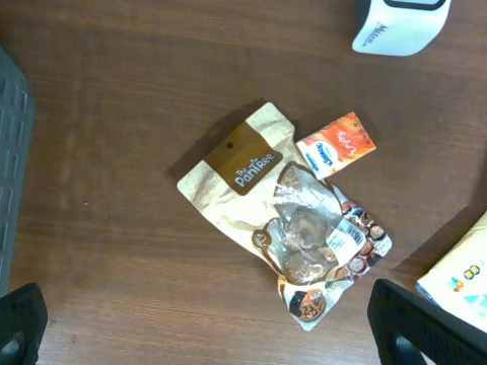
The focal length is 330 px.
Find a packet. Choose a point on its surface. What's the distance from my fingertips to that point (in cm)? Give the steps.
Where the fingertips would meet: pixel (206, 299), depth ~ 9.5 cm
Packet: pixel (253, 188), depth ~ 36.4 cm
Ahead = object depth - fingertip depth = 36.4 - 9.5 = 26.9 cm
Right of the fingertips ~ 4.9 cm
Down from the fingertips ~ -2.8 cm
Straight-line distance = sqrt(ahead**2 + right**2 + down**2) = sqrt(26.9**2 + 4.9**2 + (-2.8)**2) = 27.5 cm
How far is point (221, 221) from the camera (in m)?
0.367
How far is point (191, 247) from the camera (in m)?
0.392
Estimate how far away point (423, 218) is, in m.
0.407
